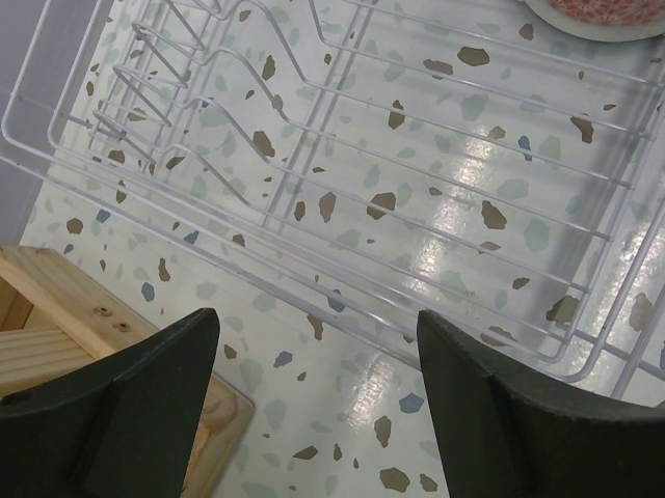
Prompt: Depth check: which is nearer the camera, point (78, 336) or point (644, 45)?
Response: point (644, 45)

Prompt: From where this photo was taken, how far away is point (491, 144), in centimetres? Just the number.
Response: 25.4

Prompt: What distance is point (641, 94) from the camera at, in centimetres? Just the number.
Response: 23.1

Prompt: Guess how far the wooden tray at pixel (63, 321) is from the lens. Give it in centimetres. Just the number.
Response: 27.6

